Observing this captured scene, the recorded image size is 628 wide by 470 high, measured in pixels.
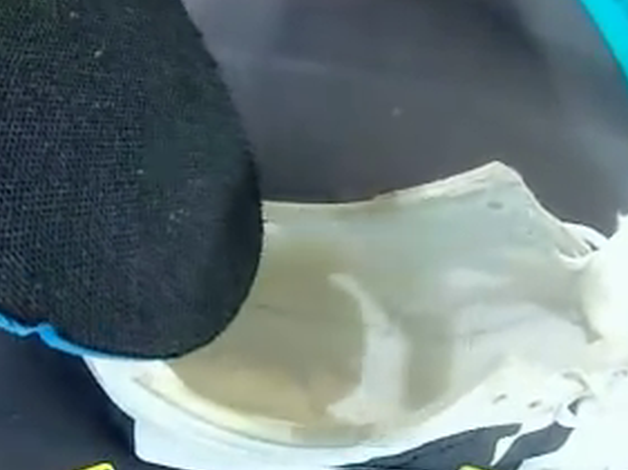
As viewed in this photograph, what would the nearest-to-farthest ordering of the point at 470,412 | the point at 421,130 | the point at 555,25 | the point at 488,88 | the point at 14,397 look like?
the point at 470,412, the point at 14,397, the point at 421,130, the point at 488,88, the point at 555,25

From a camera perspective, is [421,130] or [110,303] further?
[421,130]

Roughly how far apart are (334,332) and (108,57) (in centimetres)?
13.4

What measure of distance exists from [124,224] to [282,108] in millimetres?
235

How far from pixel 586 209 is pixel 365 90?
17.3 cm

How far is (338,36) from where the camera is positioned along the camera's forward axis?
34.4 cm

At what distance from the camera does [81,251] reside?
0.063m

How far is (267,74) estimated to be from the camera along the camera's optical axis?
31.0 cm

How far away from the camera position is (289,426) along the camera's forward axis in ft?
0.385

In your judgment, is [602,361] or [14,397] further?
[14,397]

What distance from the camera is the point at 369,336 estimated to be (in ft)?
0.588

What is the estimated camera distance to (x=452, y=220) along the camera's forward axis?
0.140 meters

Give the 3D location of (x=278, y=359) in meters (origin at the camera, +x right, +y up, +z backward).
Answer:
(-0.014, -0.047, -0.176)

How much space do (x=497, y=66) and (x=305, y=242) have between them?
29.4 centimetres

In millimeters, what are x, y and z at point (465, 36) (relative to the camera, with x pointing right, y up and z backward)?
(133, 176, -372)

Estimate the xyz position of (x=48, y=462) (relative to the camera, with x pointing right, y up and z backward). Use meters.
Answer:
(-0.121, -0.099, -0.169)

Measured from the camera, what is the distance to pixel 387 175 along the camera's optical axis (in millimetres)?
275

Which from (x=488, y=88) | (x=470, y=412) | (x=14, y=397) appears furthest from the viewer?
(x=488, y=88)

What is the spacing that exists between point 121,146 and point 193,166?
0.019m

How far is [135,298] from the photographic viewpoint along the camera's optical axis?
2.81 inches

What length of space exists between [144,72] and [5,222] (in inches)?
1.77

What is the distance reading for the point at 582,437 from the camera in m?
0.146

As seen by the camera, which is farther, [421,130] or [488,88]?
[488,88]
